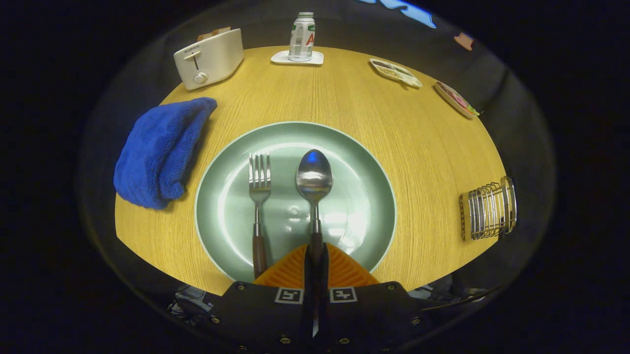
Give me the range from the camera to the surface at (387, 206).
0.153 m from the camera.
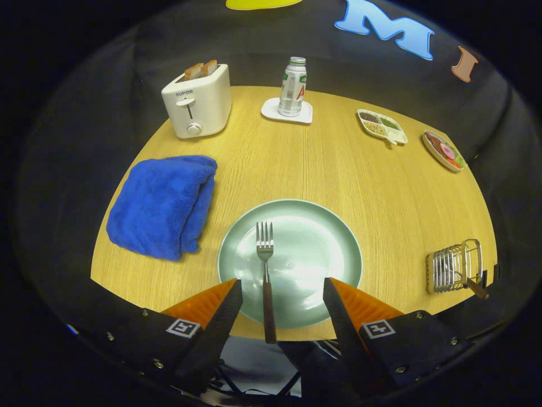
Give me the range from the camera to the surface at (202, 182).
0.245 m from the camera.
